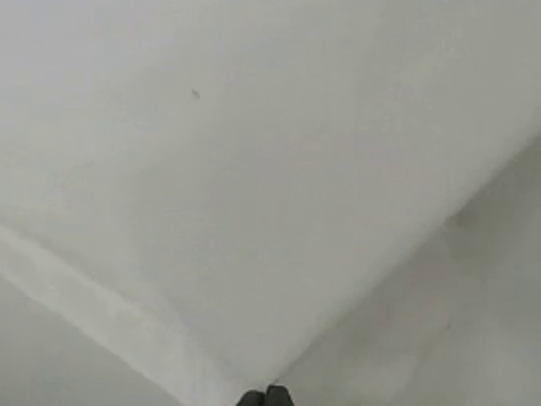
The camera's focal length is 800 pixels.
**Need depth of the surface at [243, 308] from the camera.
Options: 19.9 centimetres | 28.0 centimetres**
28.0 centimetres

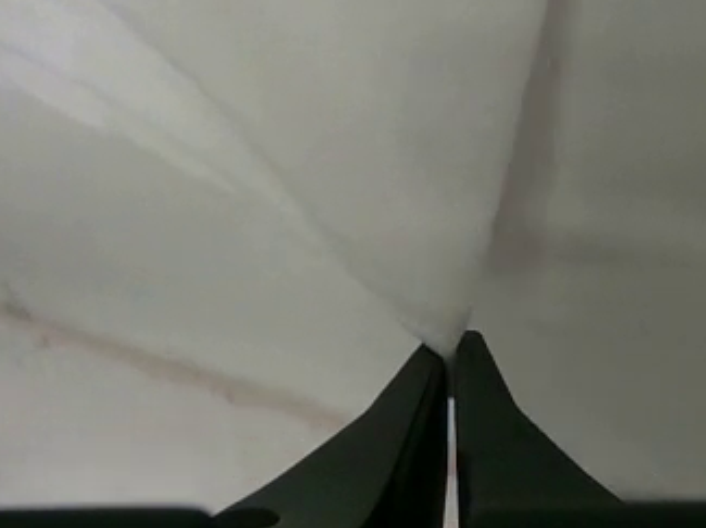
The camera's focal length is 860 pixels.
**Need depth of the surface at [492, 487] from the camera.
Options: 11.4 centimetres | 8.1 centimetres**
8.1 centimetres

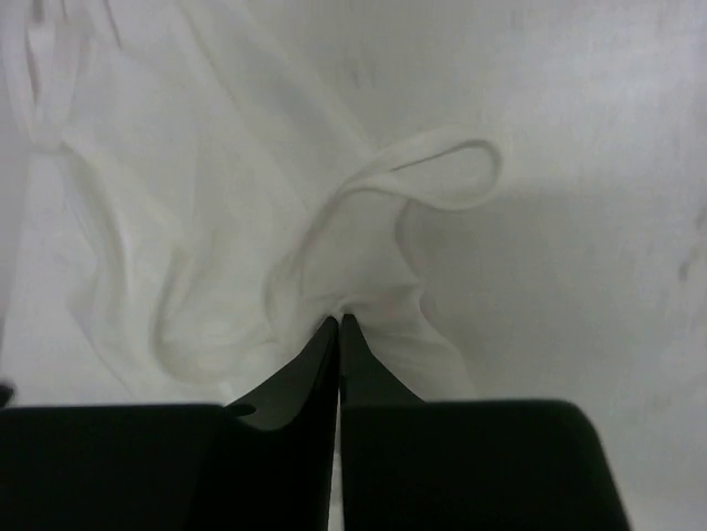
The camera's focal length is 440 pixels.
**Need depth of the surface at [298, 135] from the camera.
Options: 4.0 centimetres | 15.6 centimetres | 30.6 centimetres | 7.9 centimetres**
15.6 centimetres

